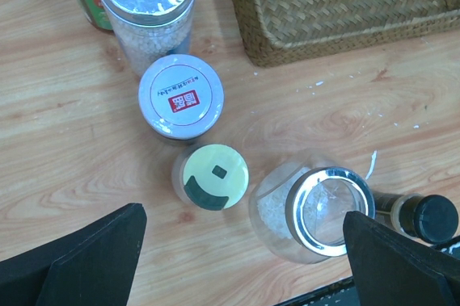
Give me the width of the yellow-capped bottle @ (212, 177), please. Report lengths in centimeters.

4.7 centimeters.

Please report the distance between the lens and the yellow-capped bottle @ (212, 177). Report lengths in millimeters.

243 millimeters.

